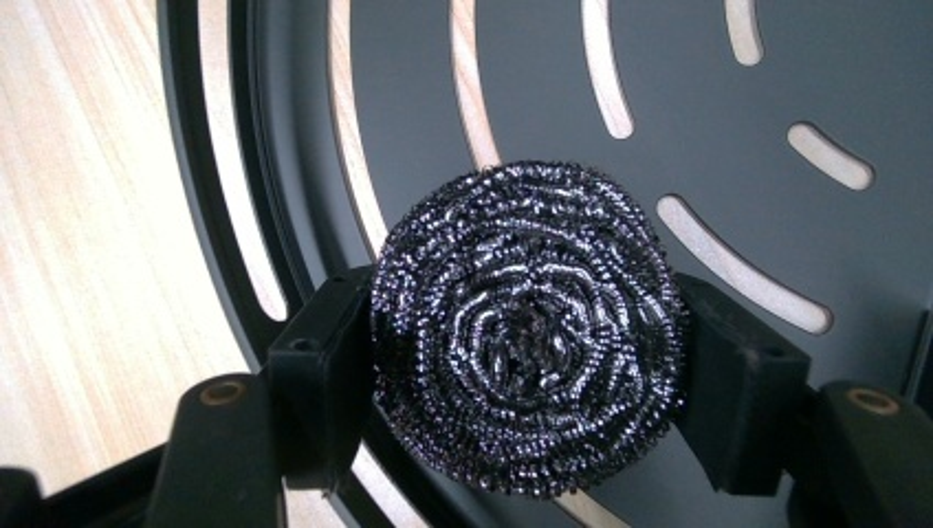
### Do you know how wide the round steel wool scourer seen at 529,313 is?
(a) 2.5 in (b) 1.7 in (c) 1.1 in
(b)

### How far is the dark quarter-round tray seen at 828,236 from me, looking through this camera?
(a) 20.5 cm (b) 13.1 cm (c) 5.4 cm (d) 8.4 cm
(b)

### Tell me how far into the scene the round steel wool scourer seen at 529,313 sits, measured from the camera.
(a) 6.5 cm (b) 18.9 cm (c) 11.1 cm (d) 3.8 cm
(a)

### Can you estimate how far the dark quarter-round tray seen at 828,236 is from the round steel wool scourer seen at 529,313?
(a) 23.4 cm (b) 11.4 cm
(b)

